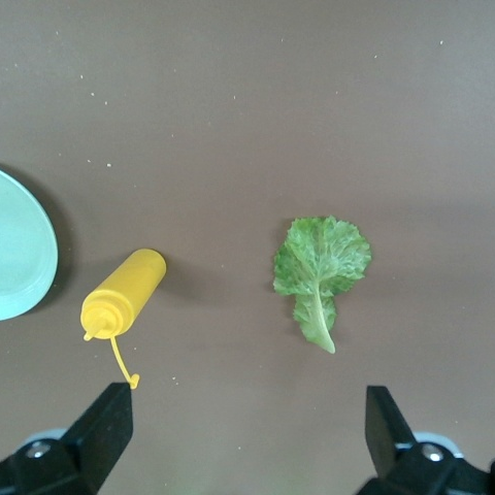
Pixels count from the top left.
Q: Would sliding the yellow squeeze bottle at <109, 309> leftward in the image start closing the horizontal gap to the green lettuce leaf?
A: no
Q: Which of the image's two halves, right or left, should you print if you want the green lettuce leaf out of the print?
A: left
